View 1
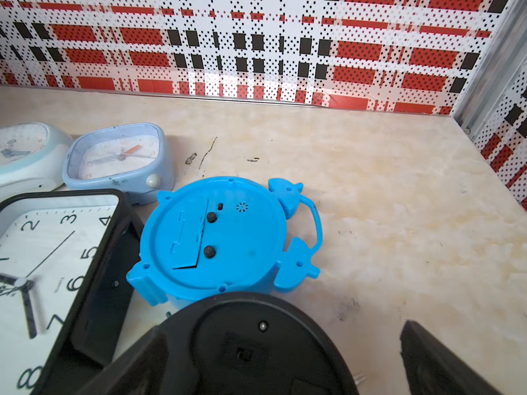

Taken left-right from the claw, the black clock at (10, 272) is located nineteen centimetres to the left.
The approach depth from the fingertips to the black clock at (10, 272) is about six centimetres.
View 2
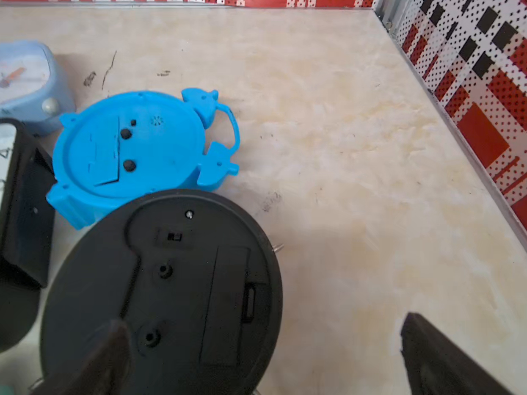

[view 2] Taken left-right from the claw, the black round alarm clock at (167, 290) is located five centimetres to the left.
